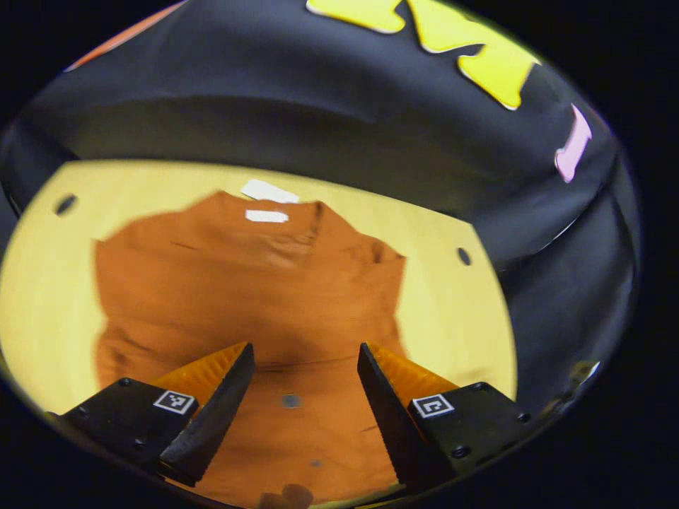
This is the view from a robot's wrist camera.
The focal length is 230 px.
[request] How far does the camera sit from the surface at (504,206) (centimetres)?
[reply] That's 49.7 centimeters.
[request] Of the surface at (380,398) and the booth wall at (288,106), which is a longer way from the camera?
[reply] The booth wall at (288,106), I'd say.
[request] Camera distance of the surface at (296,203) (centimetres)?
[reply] 36.1 centimeters or so.
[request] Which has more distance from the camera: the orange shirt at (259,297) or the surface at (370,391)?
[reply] The orange shirt at (259,297), I'd say.
